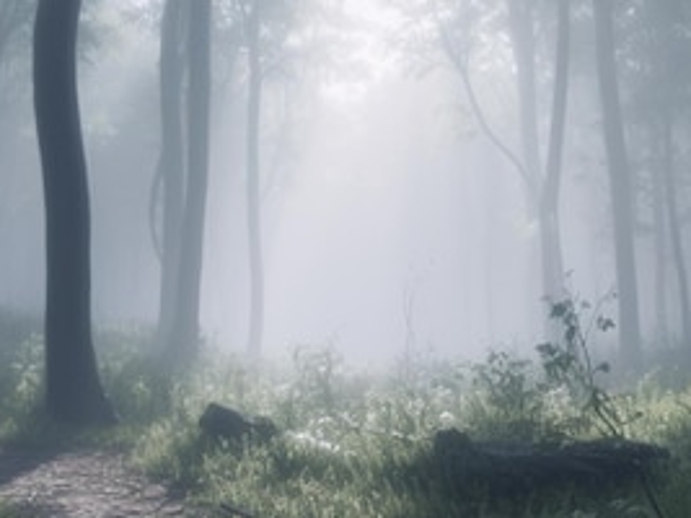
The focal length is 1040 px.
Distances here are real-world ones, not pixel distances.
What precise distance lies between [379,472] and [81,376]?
5073mm

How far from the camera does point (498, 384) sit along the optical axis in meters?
9.67

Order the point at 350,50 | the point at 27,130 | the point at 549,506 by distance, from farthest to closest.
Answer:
the point at 27,130, the point at 350,50, the point at 549,506

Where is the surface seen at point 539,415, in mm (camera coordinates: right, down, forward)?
(1653, 1332, 8857)

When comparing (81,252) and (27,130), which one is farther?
(27,130)

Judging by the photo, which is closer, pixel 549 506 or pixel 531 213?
pixel 549 506

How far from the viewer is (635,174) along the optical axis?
37.0 m

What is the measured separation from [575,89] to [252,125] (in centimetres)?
2287

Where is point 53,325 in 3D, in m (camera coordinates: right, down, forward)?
(-3.25, 0.73, 11.59)

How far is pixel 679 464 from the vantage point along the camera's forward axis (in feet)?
23.1

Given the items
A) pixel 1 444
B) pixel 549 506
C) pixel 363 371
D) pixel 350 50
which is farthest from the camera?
pixel 350 50

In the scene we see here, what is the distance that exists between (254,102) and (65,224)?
19.5m

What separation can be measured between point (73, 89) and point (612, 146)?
1710cm

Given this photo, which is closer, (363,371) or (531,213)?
(363,371)

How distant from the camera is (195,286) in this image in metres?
20.2

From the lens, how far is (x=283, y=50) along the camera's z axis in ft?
105

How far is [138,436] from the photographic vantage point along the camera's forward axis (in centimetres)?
1072

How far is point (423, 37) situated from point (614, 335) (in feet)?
52.5

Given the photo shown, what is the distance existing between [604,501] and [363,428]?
9.73 ft

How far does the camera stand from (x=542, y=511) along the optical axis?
6.49m

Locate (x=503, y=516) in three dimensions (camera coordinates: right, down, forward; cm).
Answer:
(97, 159, 642)

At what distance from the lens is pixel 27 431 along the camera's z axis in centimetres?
1111

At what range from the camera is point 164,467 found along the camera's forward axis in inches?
368
